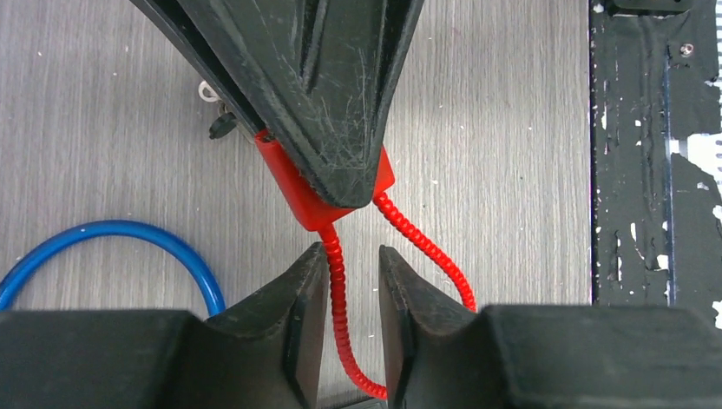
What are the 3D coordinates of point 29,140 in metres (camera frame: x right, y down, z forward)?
(-0.250, -0.048, 0.278)

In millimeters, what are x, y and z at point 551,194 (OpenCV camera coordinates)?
(153, -8, 300)

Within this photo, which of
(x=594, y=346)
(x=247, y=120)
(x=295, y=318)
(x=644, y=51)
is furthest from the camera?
(x=644, y=51)

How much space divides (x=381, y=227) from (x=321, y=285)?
6.65 inches

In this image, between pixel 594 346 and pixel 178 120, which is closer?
pixel 594 346

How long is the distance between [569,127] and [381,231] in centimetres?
17.6

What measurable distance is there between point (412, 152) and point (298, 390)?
0.237m

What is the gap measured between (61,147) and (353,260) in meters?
0.237

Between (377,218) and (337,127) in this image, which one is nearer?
(337,127)

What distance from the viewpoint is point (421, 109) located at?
0.298 meters

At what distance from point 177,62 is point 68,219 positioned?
14.3 centimetres

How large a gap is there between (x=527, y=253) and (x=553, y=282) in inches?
1.23

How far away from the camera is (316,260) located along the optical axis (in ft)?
0.401

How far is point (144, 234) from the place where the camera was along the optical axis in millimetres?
269

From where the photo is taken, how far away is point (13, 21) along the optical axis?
283 millimetres

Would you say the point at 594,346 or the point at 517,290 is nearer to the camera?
the point at 594,346

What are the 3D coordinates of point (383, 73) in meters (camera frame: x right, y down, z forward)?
(0.006, -0.033, 0.096)

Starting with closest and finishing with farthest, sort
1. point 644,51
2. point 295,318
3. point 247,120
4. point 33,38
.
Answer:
point 295,318
point 247,120
point 33,38
point 644,51

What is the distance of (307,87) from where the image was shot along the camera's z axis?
0.087 metres

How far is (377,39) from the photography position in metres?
0.094

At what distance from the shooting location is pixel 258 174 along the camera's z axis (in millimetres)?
287

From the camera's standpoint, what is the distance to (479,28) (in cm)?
30.6

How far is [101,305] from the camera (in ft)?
0.896
